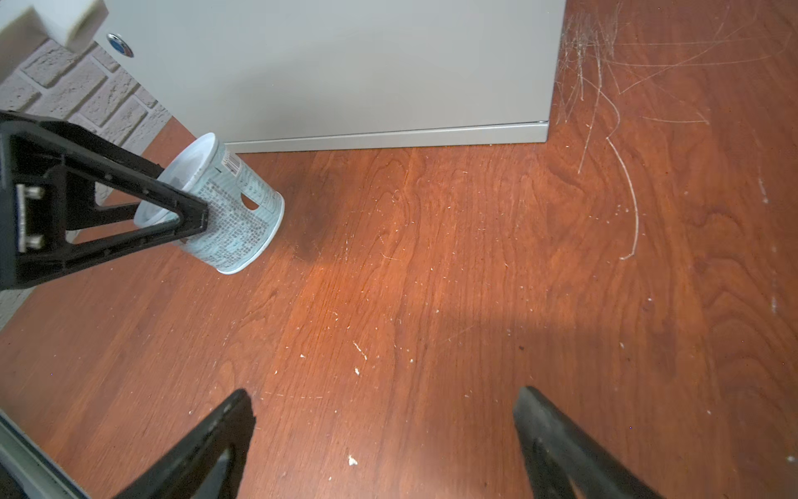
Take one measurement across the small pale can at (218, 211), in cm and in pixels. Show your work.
Actual size ≈ 8.9 cm
Endpoints: (168, 165), (262, 251)
Apparent size = √((262 − 168)² + (251 − 165)²) = 127 px
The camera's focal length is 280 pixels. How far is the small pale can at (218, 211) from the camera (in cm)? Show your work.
Distance from the camera = focal length × actual size / apparent size = 280 × 8.9 / 127 = 19.6 cm
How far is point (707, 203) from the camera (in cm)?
19.9
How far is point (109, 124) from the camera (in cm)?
64.7
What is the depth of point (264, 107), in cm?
36.3
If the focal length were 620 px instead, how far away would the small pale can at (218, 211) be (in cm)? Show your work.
Distance from the camera = focal length × actual size / apparent size = 620 × 8.9 / 127 = 43.4 cm
